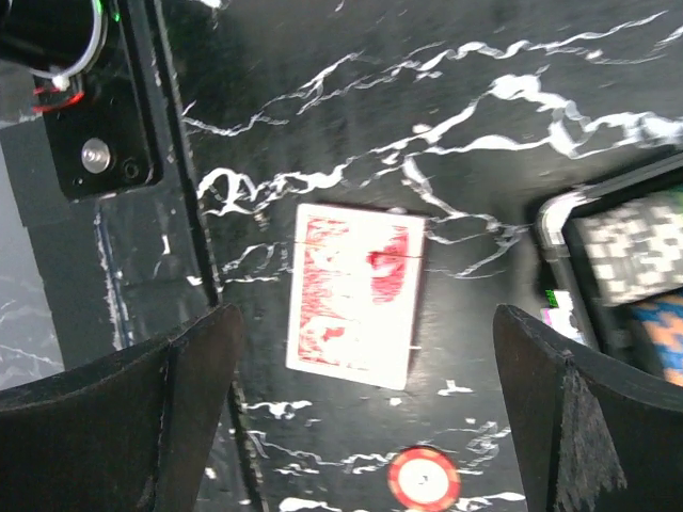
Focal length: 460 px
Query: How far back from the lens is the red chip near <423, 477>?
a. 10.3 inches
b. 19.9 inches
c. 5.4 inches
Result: a.
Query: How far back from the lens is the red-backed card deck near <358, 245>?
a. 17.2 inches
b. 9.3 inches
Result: b.
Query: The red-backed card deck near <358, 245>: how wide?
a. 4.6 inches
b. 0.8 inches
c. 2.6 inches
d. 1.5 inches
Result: c.
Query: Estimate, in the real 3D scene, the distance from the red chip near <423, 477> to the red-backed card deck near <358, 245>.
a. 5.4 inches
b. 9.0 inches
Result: a.
